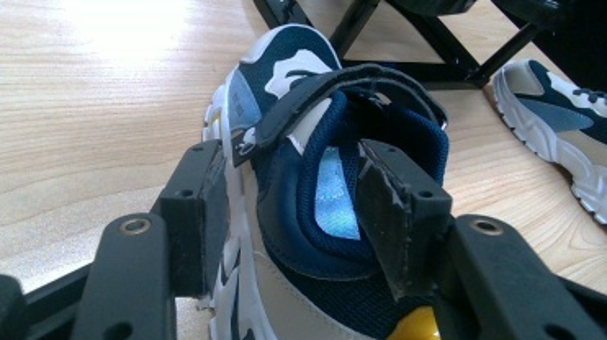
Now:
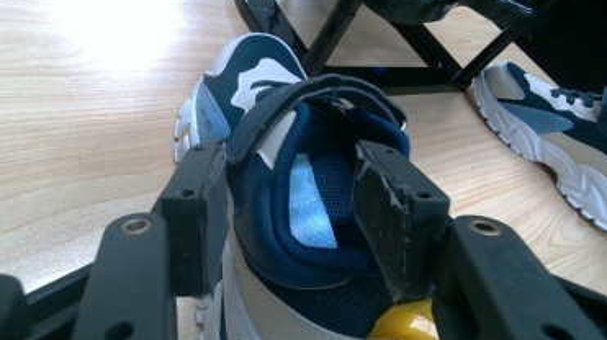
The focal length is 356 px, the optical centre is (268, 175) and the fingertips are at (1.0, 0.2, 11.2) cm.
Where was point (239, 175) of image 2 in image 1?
[266, 159]
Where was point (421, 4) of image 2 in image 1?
out of view
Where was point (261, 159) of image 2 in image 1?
[291, 143]
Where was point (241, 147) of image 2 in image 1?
[271, 131]
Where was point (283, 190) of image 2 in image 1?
[311, 177]
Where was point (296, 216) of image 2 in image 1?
[323, 210]
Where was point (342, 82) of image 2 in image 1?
[382, 73]
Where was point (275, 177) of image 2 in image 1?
[305, 162]
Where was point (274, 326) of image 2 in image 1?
[289, 318]
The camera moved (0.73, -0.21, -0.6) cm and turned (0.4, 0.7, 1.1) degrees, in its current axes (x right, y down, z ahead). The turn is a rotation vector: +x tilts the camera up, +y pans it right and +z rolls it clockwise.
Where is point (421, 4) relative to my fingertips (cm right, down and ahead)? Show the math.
Same point in image 1: out of view, so can't triangulate
Depth ≈ 23.0 cm
Right of the camera ≈ 10.0 cm
Down from the camera ≈ -11.2 cm
Offset = (right, down, depth) − fingertips = (10.0, -11.2, 23.0) − (1.0, 0.2, 11.2) = (9.0, -11.4, 11.8) cm
Between the fingers? no
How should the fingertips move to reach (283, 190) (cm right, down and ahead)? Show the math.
Same point in image 1: (311, 177)
Lens distortion: small
With the camera's turn undone = (311, 177) rotated by (-0.4, -0.7, -1.1) degrees = (307, 179)
Parallax in x = 307 − 283 = 24 px
Pixels from centre = 307 − 268 = 39 px
Depth = (focal length × move right − pixels from centre × move ahead) / parallax = (356 × 0.73 − 39 × (-0.6)) / 24 = (259.88 − (-23.4)) / 24 = 283.28 / 24 = 11.8 cm
Right of the camera = (x − centre x) × depth / focal length = (283 − 268) × 11.8 / 356 = 0.5 cm
Down from the camera = (y − centre y) × depth / focal length = (190 − 175) × 11.8 / 356 = 0.5 cm
Offset = (right, down, depth) − fingertips = (0.5, 0.5, 11.8) − (1.0, 0.2, 11.2) = (-0.5, 0.3, 0.6) cm
Between the fingers? maybe
